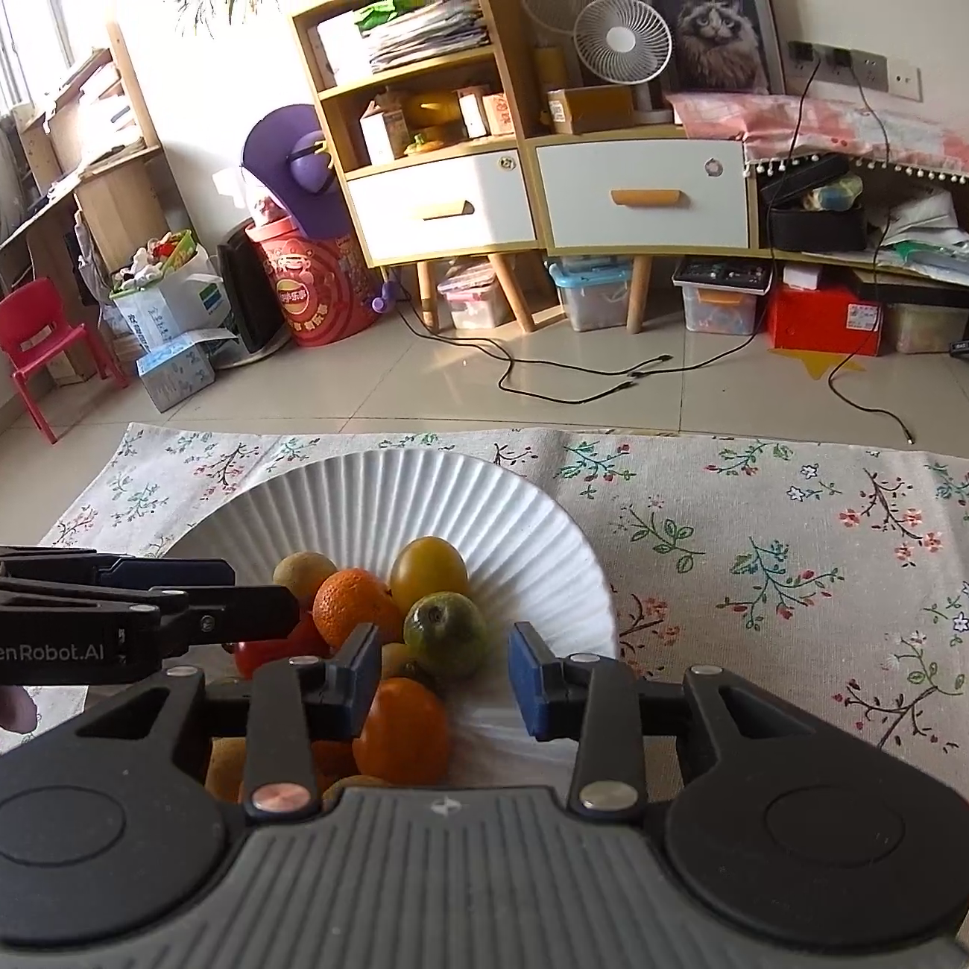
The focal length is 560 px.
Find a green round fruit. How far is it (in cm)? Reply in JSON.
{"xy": [446, 633], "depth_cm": 16.9}
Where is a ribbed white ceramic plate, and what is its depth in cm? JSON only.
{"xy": [355, 509], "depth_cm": 25.4}
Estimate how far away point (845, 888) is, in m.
0.033
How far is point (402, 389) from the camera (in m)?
1.080
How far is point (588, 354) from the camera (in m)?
1.012
